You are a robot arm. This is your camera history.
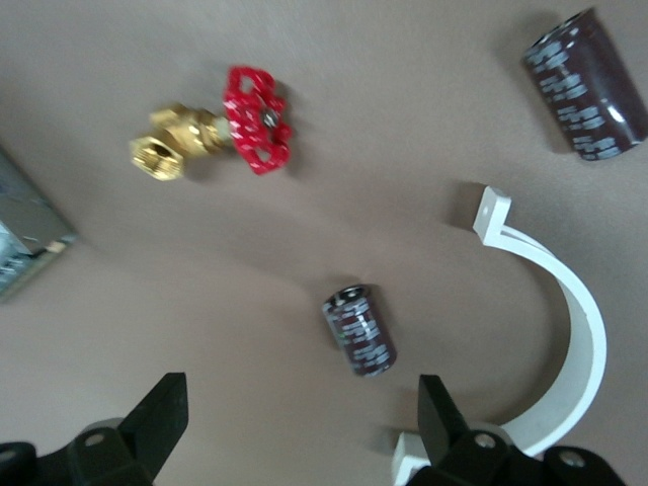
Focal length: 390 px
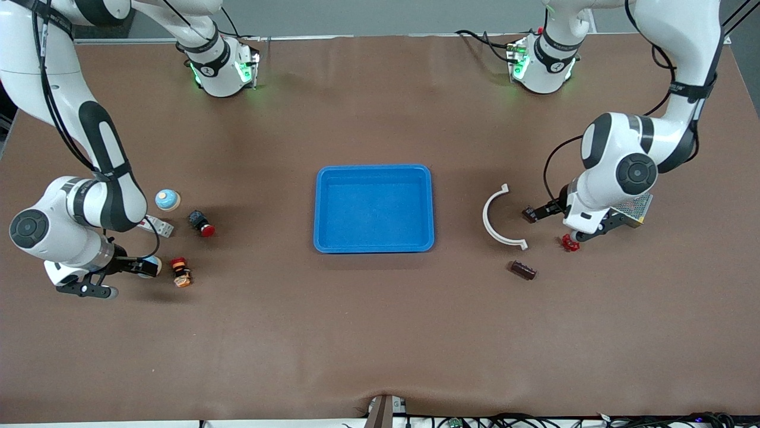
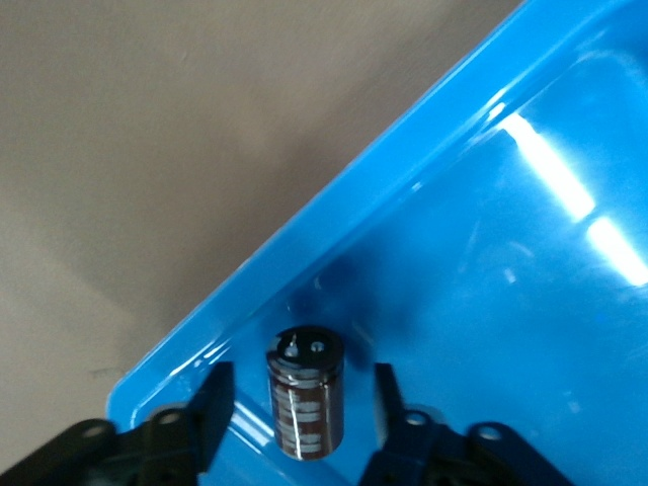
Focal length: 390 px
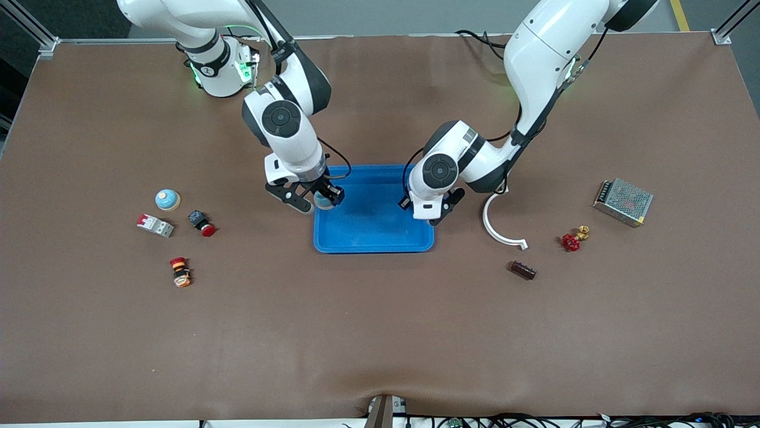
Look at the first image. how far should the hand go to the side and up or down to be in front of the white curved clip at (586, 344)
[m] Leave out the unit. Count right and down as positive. (0.155, -0.003)
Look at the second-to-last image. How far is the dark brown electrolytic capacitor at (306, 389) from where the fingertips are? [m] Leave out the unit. 0.039
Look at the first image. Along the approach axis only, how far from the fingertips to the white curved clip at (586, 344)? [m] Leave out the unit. 0.053
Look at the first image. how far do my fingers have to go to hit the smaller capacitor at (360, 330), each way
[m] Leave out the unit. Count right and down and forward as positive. (0.029, -0.010, 0.059)
